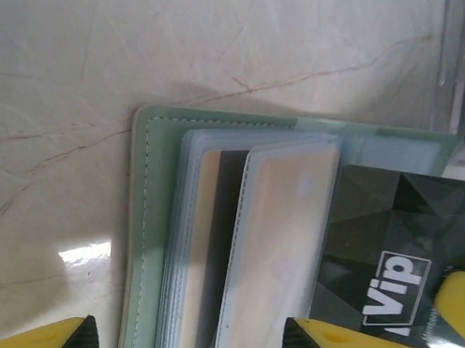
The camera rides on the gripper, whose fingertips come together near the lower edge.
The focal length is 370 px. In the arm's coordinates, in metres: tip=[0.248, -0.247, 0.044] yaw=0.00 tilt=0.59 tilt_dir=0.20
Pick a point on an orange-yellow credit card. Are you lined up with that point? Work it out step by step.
Orange-yellow credit card: pixel (277, 244)
Where the gripper would land: (142, 287)
Gap right in the picture ≈ 0.039 m
Gap up in the picture ≈ 0.010 m
Picture right, in the arm's axes = (cos(yaw), sin(yaw)) = (cos(0.00), sin(0.00)) = (1.000, 0.000)
Picture up, in the arm's axes = (-sin(yaw), cos(yaw)) = (0.000, 1.000)
Move = gap right × picture right + gap up × picture up = 0.039 × (1.000, 0.000) + 0.010 × (0.000, 1.000) = (0.039, 0.010) m
Goal = tip + move = (0.248, -0.247) + (0.039, 0.010) = (0.287, -0.237) m
Distance to move = √(0.039² + 0.010²) = 0.040 m
Lined up (within 0.02 m)? 0.040 ≥ 0.02, so no
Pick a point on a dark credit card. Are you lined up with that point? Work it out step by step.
Dark credit card: pixel (390, 253)
Where the gripper would land: (142, 287)
Gap right in the picture ≈ 0.078 m
Gap up in the picture ≈ 0.003 m
Picture right, in the arm's axes = (cos(yaw), sin(yaw)) = (cos(0.00), sin(0.00)) = (1.000, 0.000)
Picture up, in the arm's axes = (-sin(yaw), cos(yaw)) = (0.000, 1.000)
Move = gap right × picture right + gap up × picture up = 0.078 × (1.000, 0.000) + 0.003 × (0.000, 1.000) = (0.078, 0.003) m
Goal = tip + move = (0.248, -0.247) + (0.078, 0.003) = (0.326, -0.244) m
Distance to move = √(0.078² + 0.003²) = 0.078 m
Lined up (within 0.02 m)? 0.078 ≥ 0.02, so no
